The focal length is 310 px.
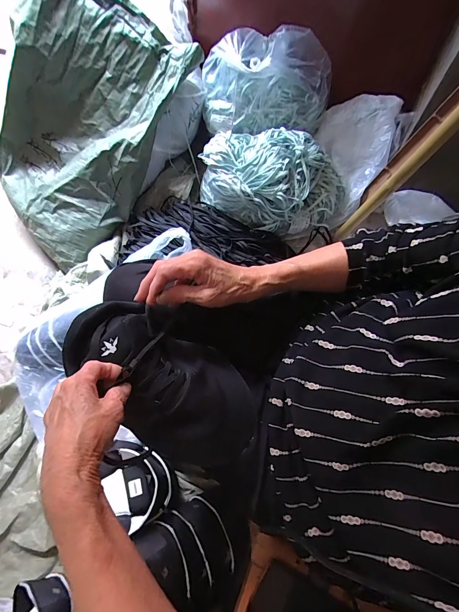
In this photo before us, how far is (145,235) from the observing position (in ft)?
2.98

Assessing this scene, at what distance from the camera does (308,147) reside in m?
0.85

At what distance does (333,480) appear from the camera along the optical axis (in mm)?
304

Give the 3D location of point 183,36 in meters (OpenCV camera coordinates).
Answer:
(-0.149, -0.869, 0.992)

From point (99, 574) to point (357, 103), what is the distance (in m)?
1.18

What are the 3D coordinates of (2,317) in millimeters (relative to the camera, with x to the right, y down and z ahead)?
(-689, 36, 931)

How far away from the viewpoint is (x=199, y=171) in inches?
42.40

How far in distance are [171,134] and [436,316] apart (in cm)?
98.5

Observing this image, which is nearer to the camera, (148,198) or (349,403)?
(349,403)

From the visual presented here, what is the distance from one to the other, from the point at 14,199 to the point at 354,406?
108.0 cm

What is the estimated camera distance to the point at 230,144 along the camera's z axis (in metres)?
0.85

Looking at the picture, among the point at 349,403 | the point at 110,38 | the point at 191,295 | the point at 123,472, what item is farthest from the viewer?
the point at 110,38

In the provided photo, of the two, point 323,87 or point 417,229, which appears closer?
point 417,229

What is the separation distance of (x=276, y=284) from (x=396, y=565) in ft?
0.92

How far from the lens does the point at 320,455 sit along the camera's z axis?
313mm

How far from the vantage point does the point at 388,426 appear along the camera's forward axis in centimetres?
27.6

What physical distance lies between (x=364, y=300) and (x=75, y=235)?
841 millimetres

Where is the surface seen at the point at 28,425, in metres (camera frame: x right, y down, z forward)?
(-0.509, 0.302, 0.779)

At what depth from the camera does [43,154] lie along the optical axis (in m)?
0.92

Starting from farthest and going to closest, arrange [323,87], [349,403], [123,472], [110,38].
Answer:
1. [323,87]
2. [110,38]
3. [123,472]
4. [349,403]

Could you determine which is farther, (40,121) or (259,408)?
(40,121)

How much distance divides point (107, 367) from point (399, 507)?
30.6 centimetres

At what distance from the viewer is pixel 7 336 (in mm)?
913
